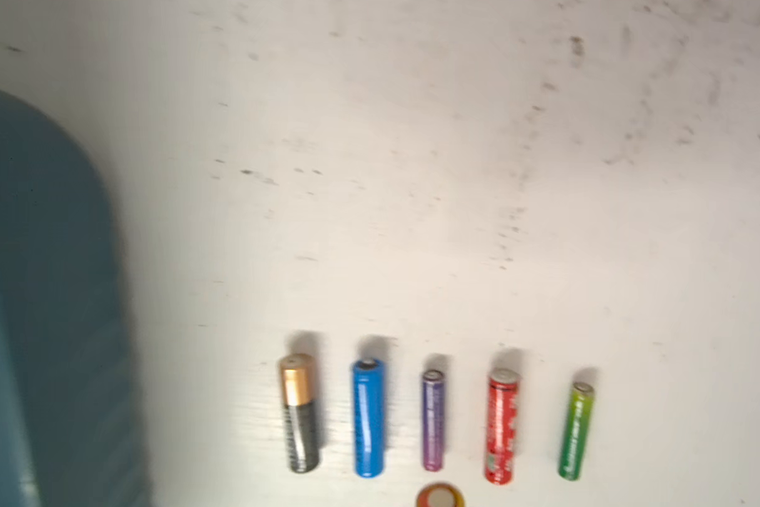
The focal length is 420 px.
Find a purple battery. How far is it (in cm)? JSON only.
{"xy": [435, 378], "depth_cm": 18.0}
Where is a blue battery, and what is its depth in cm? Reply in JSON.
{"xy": [368, 368], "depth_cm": 17.7}
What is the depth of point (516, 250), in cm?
17.2
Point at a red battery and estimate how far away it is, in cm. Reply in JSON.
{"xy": [501, 381], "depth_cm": 17.7}
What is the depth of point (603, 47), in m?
0.15
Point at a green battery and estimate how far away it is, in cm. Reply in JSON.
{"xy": [580, 392], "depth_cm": 18.4}
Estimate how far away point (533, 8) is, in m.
0.15
